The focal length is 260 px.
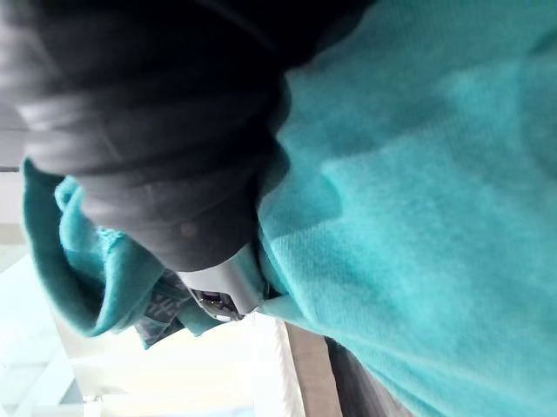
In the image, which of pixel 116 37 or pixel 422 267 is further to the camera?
pixel 422 267

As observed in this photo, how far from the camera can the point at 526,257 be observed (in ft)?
0.195

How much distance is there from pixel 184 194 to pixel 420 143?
0.054 metres

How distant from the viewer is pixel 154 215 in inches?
2.74

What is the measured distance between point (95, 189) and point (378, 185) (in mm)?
73

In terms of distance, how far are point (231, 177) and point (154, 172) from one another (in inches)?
0.74

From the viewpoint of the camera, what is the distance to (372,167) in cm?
6.9

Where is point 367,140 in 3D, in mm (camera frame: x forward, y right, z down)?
(64, 23, -19)

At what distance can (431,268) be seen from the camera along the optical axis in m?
0.068

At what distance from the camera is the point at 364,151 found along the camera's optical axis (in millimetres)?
68

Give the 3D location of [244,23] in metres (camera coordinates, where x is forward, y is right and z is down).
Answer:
(0.058, -0.006, -0.043)

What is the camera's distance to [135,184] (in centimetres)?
6.5

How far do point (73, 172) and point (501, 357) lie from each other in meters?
0.116

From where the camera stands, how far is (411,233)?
0.225 ft

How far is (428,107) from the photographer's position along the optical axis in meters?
0.050

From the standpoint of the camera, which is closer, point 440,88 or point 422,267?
point 440,88

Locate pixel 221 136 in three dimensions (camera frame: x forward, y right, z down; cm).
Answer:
(6.6, -1.3, -2.0)

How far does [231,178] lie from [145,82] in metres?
0.028

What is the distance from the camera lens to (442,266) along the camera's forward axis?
67 mm
